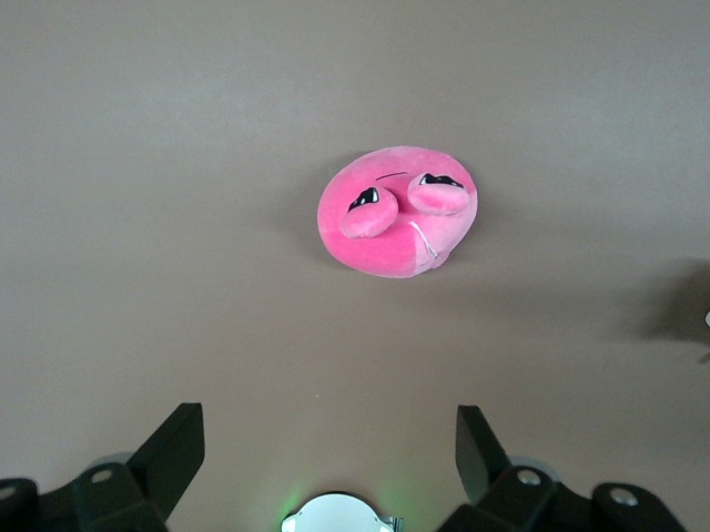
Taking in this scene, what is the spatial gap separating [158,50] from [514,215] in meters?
0.50

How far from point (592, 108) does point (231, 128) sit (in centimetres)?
45.8

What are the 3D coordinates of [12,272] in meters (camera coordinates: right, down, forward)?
(-0.499, 0.002, 0.615)

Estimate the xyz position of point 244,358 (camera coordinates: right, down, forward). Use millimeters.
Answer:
(-166, 129, 628)

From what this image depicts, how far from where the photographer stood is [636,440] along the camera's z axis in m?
0.64

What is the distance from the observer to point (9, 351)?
646mm

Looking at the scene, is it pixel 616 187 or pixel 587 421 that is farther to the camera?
pixel 587 421

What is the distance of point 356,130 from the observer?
548mm

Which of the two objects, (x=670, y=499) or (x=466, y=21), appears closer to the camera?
(x=466, y=21)

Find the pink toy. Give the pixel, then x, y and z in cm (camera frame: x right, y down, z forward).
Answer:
(399, 211), at (4.2, -6.0, 43.1)

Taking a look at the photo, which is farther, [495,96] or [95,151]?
[95,151]

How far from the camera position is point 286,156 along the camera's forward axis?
1.837 ft

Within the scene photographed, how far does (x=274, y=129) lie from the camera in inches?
21.76

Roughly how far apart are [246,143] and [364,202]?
23.1 centimetres

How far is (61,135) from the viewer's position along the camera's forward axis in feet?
1.86

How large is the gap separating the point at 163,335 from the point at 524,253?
1.718 ft

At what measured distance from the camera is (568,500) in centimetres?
10.4

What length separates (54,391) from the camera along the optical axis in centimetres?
65.9
